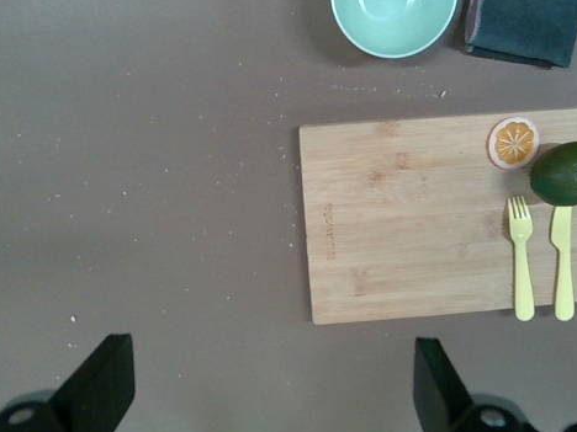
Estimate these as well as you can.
What's the minimum gripper opening that fits around the orange slice? A rough figure will do. Don't use digits. five centimetres
Estimate how far from the lens the cutting board is. A rough figure will do. Don't use digits. fifty-three centimetres
Range to the orange slice? A rough figure will do. Don't use digits. fifty-one centimetres
